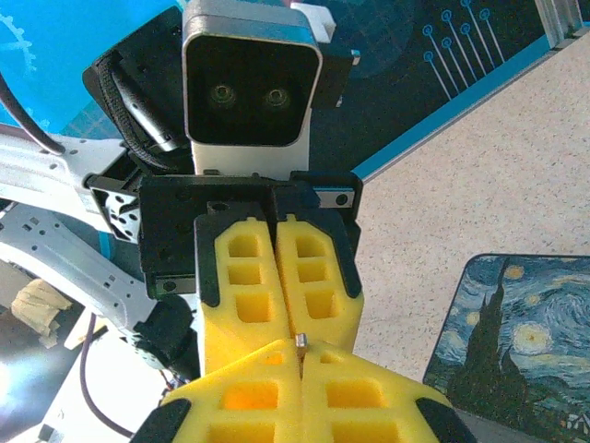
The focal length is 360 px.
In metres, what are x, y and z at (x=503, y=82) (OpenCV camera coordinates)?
(0.373, -0.256, 0.642)

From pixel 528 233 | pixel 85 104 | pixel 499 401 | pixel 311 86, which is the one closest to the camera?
pixel 311 86

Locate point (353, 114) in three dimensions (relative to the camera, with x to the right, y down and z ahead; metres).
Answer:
(0.111, -0.213, 0.698)

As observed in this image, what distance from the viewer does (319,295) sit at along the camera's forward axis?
11.6cm

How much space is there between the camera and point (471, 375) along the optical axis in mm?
239

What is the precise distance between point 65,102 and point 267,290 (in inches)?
27.95

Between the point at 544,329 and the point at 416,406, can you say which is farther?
the point at 544,329

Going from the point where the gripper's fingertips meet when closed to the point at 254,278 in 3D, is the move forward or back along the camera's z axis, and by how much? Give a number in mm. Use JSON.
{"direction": "forward", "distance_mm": 25}

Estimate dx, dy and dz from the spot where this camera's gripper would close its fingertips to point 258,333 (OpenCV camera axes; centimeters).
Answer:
(-1.2, -0.4, 0.8)

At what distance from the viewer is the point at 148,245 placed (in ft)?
0.487

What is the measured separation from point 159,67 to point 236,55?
0.302 feet

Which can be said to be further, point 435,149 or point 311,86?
point 435,149

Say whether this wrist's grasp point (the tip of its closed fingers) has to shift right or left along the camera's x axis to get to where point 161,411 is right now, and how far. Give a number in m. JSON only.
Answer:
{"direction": "left", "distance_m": 0.024}

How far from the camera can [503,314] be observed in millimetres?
254

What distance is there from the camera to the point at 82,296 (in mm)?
427

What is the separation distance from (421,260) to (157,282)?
354 mm

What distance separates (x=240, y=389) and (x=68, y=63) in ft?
2.385

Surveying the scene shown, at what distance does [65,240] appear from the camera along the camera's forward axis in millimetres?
420

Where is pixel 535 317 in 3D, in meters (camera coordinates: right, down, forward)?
(0.160, 0.061, 0.239)

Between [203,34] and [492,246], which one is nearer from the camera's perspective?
[203,34]

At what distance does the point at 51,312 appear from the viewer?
2.935m

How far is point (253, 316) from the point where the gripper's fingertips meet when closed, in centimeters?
2.4

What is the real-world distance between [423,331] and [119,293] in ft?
1.189

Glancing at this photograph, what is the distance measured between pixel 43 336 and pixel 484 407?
3.682m

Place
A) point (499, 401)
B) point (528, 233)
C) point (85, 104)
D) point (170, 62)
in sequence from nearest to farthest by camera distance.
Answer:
point (170, 62)
point (499, 401)
point (528, 233)
point (85, 104)

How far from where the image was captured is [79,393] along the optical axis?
80.0cm

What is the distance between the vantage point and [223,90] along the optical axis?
0.395 feet
